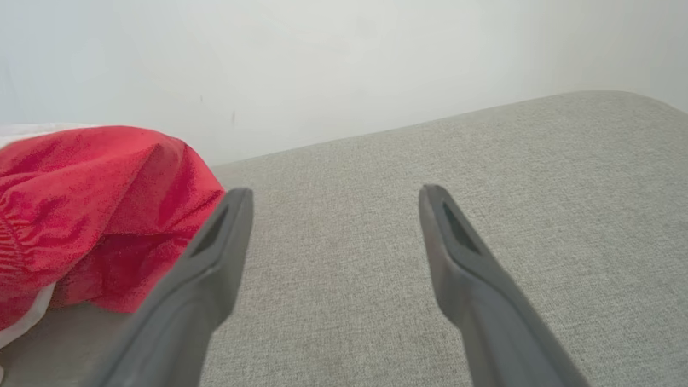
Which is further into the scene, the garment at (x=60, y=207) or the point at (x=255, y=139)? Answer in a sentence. For the garment at (x=60, y=207) versus the point at (x=255, y=139), the deeper object is the point at (x=255, y=139).
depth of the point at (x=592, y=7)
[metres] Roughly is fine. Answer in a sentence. The camera sees the point at (x=592, y=7) at a depth of 0.53 m.
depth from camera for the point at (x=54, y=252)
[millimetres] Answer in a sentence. In this image, the depth of the point at (x=54, y=252) is roughly 198 mm.
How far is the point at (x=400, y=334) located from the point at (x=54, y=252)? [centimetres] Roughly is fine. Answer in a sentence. The Euclidean distance from the point at (x=400, y=334) to the point at (x=54, y=252) measures 17 cm.
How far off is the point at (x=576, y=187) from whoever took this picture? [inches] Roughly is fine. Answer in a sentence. Relative to the camera, the point at (x=576, y=187) sits at a depth of 11 in.
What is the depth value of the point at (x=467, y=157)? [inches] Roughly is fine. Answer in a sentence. The point at (x=467, y=157) has a depth from the camera of 14 in.
